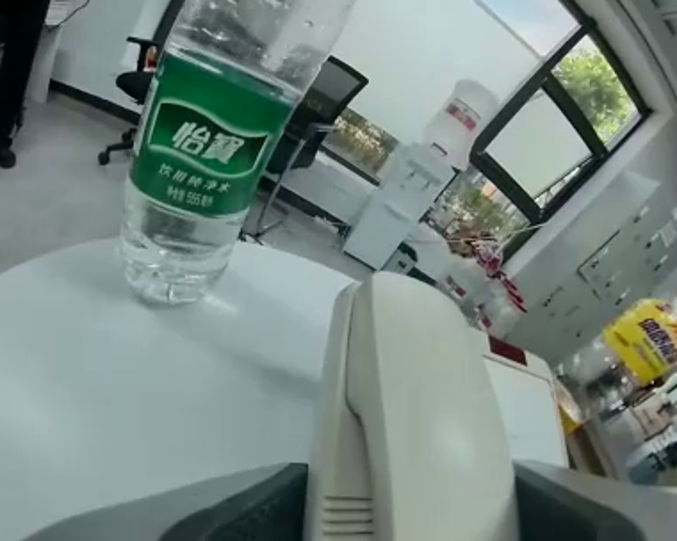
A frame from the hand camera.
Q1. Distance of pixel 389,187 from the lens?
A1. The distance from the camera to pixel 389,187 is 1.61 m.

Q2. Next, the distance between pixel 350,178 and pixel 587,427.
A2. The distance of pixel 350,178 from pixel 587,427 is about 2.77 m.

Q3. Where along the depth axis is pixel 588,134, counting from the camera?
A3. The estimated depth of pixel 588,134 from the camera is 1.58 m.

